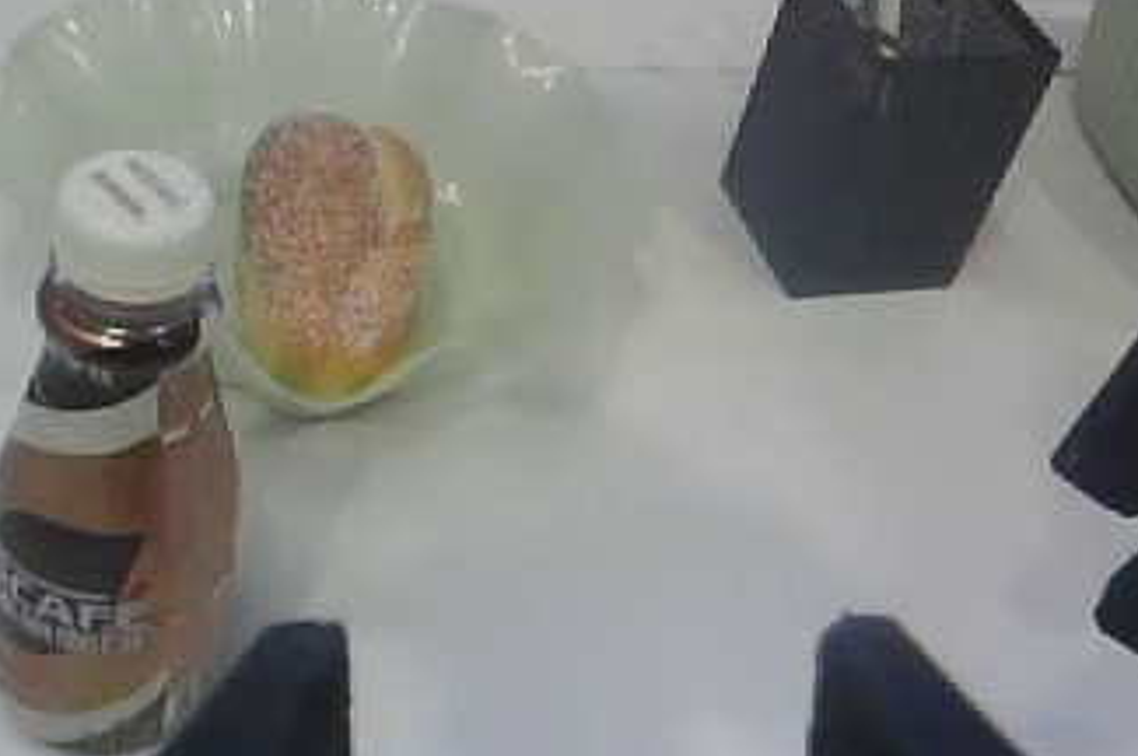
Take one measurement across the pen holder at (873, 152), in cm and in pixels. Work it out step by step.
Real size ≈ 9.4 cm
Edge pixels: (757, 80), (1005, 167)
Size in the image = √((1005 - 757)² + (167 - 80)²) = 263 px
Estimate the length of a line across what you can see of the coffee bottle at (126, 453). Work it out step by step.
Real size ≈ 5.0 cm
Edge pixels: (1, 453), (232, 453)
Size in the image = 232 - 1 = 231 px
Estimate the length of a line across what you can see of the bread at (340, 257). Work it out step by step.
Real size ≈ 5.8 cm
Edge pixels: (239, 257), (428, 257)
Size in the image = 428 - 239 = 189 px
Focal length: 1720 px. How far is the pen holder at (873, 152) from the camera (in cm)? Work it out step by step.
Depth = focal length × real size / size in the image = 1720 × 9.4 / 263 = 61.5 cm
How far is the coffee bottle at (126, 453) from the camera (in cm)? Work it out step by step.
Depth = focal length × real size / size in the image = 1720 × 5.0 / 231 = 37.2 cm
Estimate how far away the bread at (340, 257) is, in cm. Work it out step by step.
Depth = focal length × real size / size in the image = 1720 × 5.8 / 189 = 52.8 cm
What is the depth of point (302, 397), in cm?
51.2
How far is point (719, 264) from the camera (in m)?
0.640
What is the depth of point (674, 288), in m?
0.624
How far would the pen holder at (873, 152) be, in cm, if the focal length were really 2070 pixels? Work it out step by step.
Depth = focal length × real size / size in the image = 2070 × 9.4 / 263 = 74.0 cm
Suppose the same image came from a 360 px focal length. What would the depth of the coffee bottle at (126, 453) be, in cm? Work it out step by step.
Depth = focal length × real size / size in the image = 360 × 5.0 / 231 = 7.8 cm
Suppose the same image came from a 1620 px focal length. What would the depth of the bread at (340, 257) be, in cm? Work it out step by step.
Depth = focal length × real size / size in the image = 1620 × 5.8 / 189 = 49.7 cm
